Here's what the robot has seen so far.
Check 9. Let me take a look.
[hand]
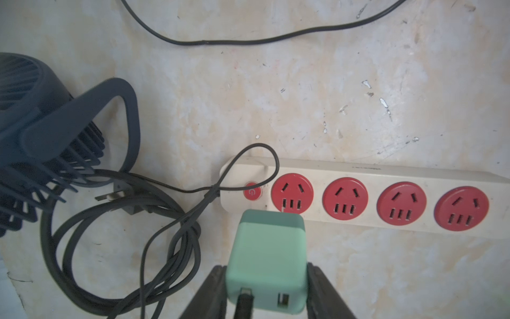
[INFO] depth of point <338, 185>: 147 millimetres
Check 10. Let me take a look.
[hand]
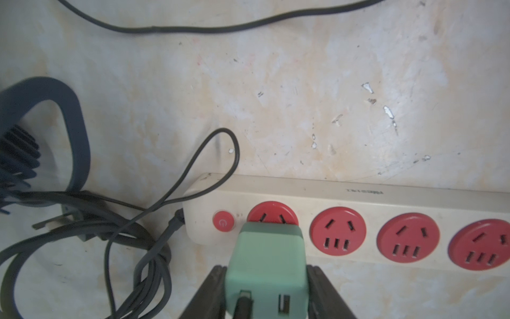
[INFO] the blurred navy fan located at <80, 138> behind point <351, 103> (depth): 26 millimetres
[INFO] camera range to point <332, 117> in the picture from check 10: 119 millimetres
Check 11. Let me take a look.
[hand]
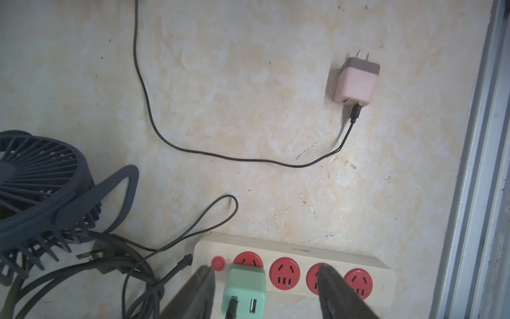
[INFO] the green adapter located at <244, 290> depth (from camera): 160 millimetres
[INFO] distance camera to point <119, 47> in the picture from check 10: 122 millimetres
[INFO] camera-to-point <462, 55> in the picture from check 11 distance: 237 millimetres
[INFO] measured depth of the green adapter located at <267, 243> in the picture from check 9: 92 millimetres
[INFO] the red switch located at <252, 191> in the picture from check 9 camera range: 159 millimetres
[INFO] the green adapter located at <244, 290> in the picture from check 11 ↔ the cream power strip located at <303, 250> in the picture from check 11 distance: 95 millimetres
